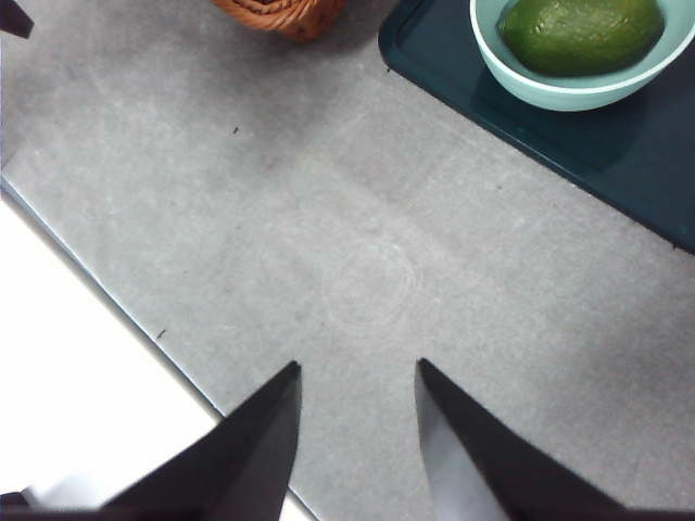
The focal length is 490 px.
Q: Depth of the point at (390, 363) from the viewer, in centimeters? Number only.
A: 30
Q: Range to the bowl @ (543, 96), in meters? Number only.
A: 0.27
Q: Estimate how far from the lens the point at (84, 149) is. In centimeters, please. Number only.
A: 40
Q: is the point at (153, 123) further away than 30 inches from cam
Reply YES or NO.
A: NO
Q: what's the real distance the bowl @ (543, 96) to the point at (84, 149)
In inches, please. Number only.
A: 14
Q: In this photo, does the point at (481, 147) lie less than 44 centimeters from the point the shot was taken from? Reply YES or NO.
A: YES
